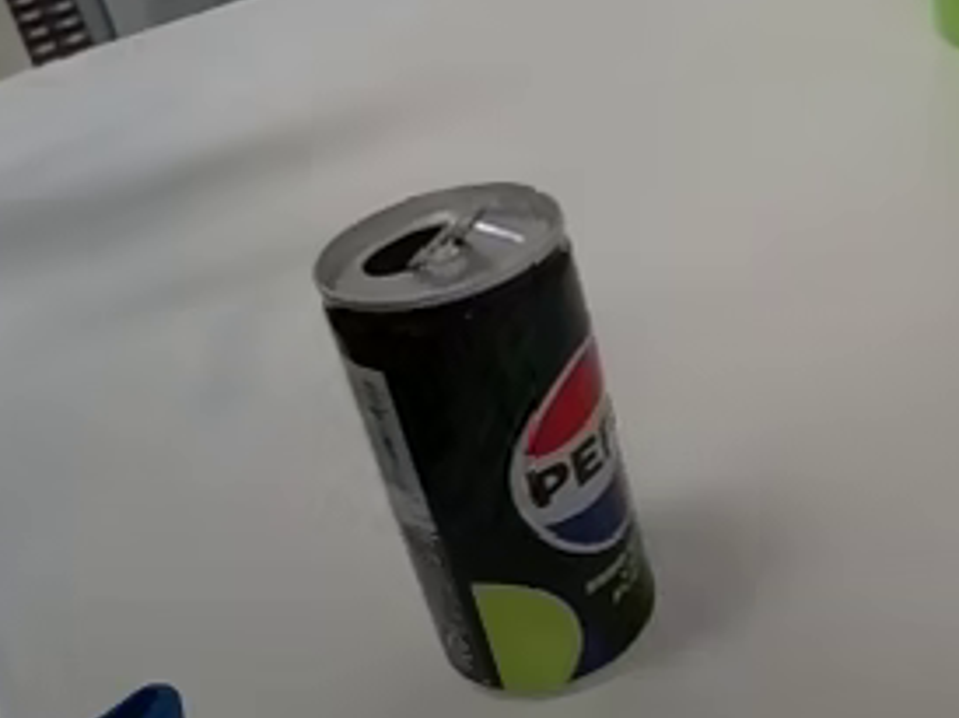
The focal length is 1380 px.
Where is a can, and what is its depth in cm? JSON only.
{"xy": [495, 439], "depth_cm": 27.4}
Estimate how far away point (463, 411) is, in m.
0.27
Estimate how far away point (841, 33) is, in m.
0.67
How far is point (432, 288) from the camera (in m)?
0.27
